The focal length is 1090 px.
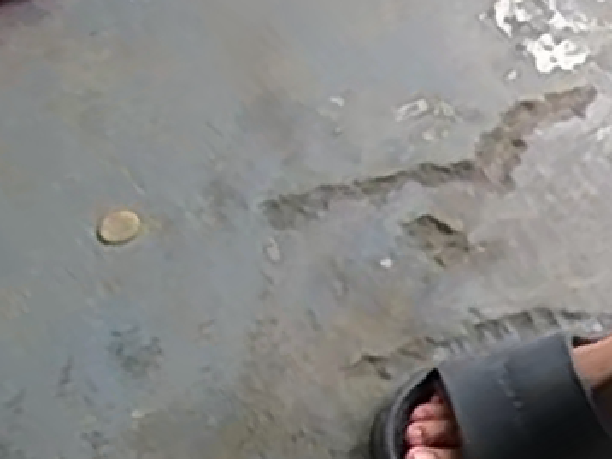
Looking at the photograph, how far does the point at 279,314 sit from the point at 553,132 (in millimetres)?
296

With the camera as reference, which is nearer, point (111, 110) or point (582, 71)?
point (111, 110)

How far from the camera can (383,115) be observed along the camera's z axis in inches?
36.36

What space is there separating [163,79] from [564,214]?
0.35 m

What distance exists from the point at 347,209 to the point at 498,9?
10.89 inches

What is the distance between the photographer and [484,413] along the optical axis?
0.71 metres

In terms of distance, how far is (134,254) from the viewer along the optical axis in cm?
82.0

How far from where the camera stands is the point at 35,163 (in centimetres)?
84.3

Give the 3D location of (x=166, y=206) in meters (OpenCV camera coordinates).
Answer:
(-0.108, -0.018, 0.846)

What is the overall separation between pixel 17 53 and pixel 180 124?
148 millimetres

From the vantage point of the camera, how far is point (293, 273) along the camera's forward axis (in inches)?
32.51

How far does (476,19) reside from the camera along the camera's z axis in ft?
3.28

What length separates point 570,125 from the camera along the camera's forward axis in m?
0.94

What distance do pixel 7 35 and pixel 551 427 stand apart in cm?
53.1

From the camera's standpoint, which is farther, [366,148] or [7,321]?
[366,148]

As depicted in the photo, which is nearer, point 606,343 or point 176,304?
point 606,343

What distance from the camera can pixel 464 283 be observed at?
834mm

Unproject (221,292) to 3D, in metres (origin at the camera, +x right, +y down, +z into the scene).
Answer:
(-0.063, 0.046, 0.809)

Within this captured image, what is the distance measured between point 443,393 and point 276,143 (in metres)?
0.27

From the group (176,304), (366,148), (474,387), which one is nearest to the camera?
(474,387)

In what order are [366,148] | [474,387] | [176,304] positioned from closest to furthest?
[474,387] < [176,304] < [366,148]

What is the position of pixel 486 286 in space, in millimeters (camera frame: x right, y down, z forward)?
(136, 43, 833)

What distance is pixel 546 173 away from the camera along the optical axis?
904 mm
